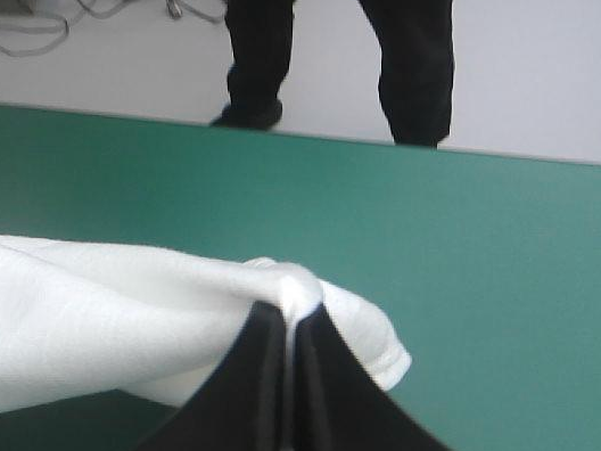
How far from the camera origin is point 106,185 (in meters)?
0.49

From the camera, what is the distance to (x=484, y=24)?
1713mm

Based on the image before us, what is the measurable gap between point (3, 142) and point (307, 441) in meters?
0.53

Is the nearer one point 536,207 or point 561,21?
point 536,207

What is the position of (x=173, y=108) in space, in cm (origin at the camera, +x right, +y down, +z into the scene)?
(-37.5, -34.5, 163.5)

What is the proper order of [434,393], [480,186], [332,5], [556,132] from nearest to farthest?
[434,393] → [480,186] → [556,132] → [332,5]

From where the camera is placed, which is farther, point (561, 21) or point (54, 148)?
point (561, 21)

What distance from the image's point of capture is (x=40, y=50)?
1.75 meters

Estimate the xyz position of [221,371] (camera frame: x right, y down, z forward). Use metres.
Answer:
(-0.012, 0.023, 0.090)

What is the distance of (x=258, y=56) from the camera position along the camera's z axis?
1238 mm

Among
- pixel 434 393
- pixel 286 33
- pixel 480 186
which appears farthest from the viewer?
pixel 286 33

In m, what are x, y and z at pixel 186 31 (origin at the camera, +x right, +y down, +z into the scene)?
(-0.374, -0.634, 1.798)

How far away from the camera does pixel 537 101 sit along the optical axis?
1558mm

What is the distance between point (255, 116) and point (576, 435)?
1213 millimetres

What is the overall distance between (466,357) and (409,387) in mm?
49

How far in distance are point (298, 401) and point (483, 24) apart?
1.82m

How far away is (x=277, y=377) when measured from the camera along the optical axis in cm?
9.1

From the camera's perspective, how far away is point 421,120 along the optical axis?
1154mm

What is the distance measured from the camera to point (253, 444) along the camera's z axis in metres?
0.07

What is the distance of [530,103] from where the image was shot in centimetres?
155.6

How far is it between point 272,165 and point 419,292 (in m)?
0.17

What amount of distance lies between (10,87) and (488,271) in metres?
1.66

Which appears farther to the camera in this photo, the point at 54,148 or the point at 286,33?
the point at 286,33
